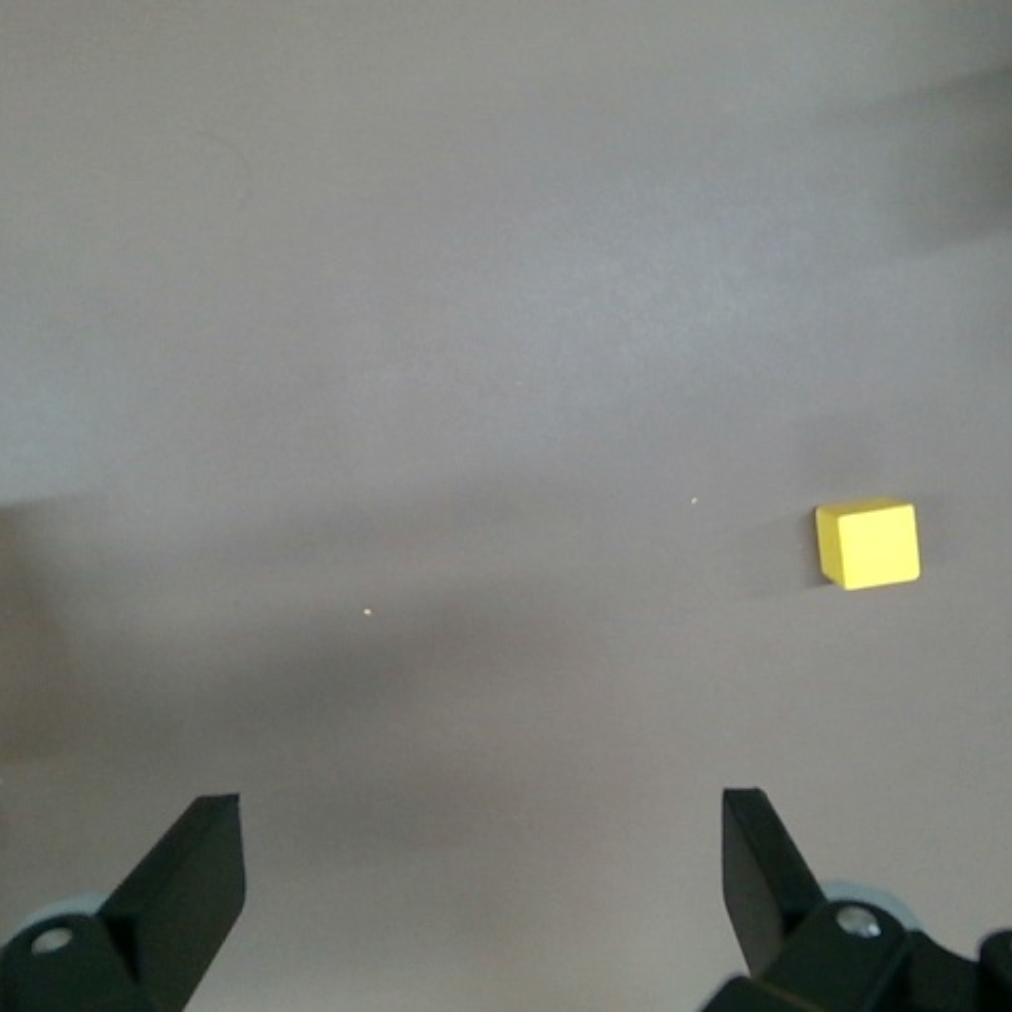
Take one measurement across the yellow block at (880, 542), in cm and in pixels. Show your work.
Physical span ≈ 6.6 cm
Edge pixels: (816, 549), (917, 538)
Span in the image = √((917 − 816)² + (549 − 538)²) = 102 px
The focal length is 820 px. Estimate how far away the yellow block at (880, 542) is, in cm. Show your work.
Depth = focal length × physical span / span in the image = 820 × 6.6 / 102 = 53.1 cm
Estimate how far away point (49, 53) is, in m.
0.536
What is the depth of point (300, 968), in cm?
63.3
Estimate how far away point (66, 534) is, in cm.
58.5
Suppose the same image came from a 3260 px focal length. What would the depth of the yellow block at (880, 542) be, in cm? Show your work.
Depth = focal length × physical span / span in the image = 3260 × 6.6 / 102 = 210.9 cm
